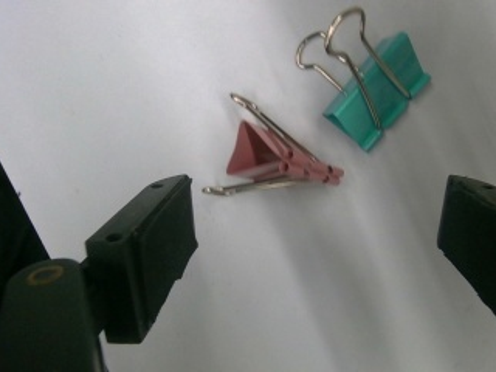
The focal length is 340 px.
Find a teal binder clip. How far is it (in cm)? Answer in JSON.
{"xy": [363, 112], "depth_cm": 13.6}
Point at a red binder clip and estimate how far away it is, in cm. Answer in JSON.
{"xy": [272, 160], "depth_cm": 11.0}
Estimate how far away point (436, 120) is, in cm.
15.0
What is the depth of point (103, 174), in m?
0.161
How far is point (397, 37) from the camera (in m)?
0.128
